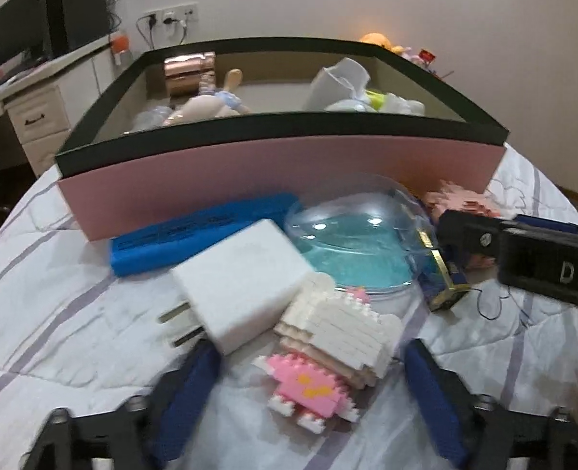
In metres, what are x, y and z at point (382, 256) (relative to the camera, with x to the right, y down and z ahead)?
(0.046, 0.010, 0.142)

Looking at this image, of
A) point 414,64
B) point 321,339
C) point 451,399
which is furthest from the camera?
point 414,64

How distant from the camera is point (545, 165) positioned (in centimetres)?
142.9

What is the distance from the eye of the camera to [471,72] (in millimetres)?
1111

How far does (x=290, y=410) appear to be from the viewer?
0.083 meters

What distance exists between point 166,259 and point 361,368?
3.87 inches

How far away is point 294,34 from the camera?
1.068 m

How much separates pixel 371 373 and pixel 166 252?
103mm

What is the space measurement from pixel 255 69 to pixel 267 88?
0.120 feet

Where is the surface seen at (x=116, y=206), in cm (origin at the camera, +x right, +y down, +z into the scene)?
(-9.0, -1.7, 13.7)

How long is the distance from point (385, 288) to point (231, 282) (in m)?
0.072

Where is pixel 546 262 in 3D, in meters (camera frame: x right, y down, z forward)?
(0.082, 0.006, 0.068)

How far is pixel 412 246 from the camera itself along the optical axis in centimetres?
13.9

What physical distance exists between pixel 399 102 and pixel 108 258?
19.2cm

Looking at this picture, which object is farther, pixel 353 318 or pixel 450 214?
pixel 450 214

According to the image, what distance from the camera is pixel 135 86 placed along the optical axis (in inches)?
9.24

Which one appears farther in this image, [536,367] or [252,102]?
[252,102]

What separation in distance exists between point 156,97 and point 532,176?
1.350 ft

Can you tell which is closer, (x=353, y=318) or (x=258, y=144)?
(x=353, y=318)

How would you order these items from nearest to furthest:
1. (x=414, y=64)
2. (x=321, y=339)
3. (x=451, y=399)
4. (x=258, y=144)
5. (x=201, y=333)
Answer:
(x=451, y=399)
(x=321, y=339)
(x=201, y=333)
(x=258, y=144)
(x=414, y=64)

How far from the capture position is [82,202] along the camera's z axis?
0.129 m

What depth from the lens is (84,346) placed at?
0.104m

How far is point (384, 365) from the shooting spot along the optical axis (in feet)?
0.301
